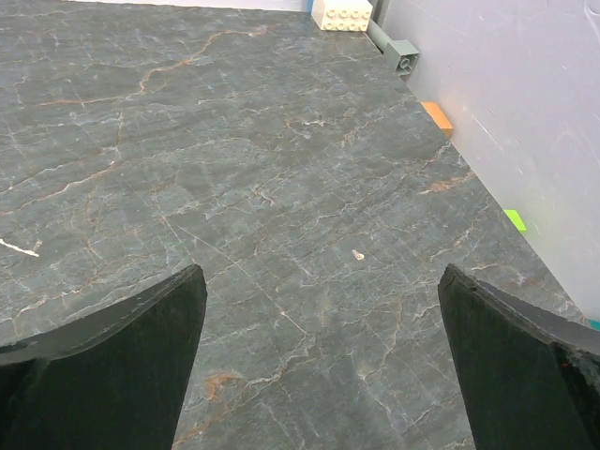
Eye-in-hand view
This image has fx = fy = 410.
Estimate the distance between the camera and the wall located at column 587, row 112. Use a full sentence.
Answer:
The range from the camera to the wall located at column 587, row 112 is 30.3 centimeters.
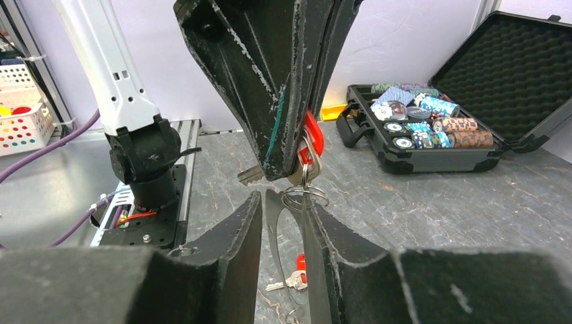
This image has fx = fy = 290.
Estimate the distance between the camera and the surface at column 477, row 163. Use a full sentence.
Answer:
The range from the camera to the surface at column 477, row 163 is 50.6 centimeters.
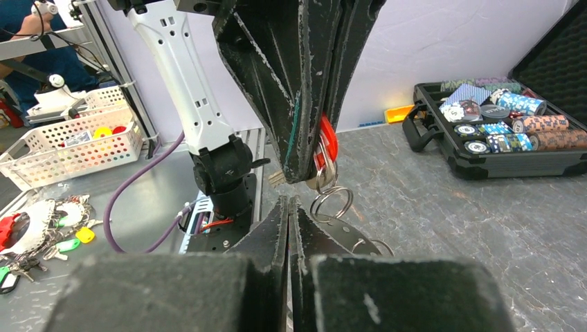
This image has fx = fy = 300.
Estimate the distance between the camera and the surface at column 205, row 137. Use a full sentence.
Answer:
The range from the camera to the surface at column 205, row 137 is 41.5 centimeters.
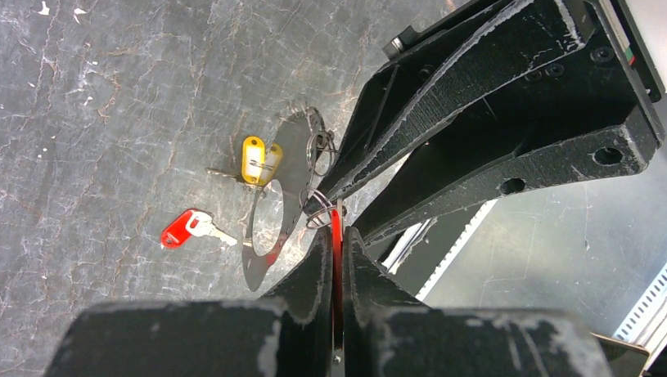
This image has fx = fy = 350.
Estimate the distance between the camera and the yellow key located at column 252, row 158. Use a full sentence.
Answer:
The range from the camera to the yellow key located at column 252, row 158 is 36.0 centimeters.
